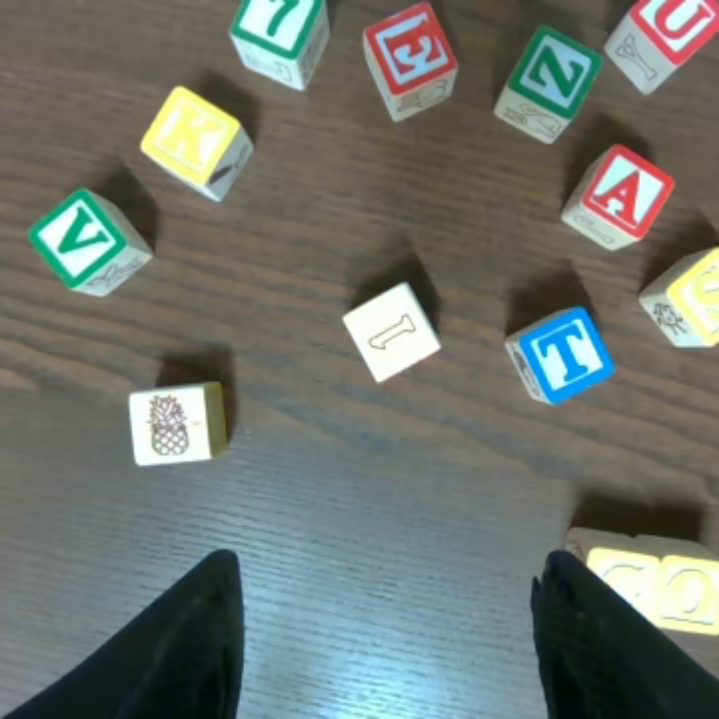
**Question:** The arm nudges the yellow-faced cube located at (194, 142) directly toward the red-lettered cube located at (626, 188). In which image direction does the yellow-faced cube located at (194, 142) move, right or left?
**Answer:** right

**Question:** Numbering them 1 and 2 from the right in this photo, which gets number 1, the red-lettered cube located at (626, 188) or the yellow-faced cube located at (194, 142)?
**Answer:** the red-lettered cube

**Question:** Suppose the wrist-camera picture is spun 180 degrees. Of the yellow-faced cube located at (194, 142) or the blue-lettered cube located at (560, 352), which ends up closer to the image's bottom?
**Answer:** the yellow-faced cube

